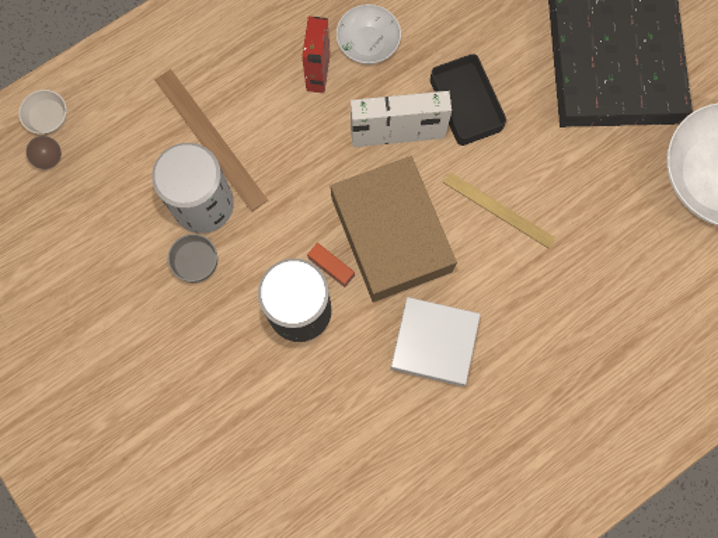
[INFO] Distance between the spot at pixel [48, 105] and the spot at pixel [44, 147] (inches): 3.1
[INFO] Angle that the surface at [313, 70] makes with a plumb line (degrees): 0
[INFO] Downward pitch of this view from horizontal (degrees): 77
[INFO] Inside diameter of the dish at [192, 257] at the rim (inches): 2.1
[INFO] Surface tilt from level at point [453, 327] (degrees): 0
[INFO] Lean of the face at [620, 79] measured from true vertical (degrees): 90
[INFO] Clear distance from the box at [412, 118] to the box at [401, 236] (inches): 1.4
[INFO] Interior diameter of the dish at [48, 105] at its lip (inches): 2.1
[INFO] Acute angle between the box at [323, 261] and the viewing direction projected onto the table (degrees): 52
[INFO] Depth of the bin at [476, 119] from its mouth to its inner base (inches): 0.8
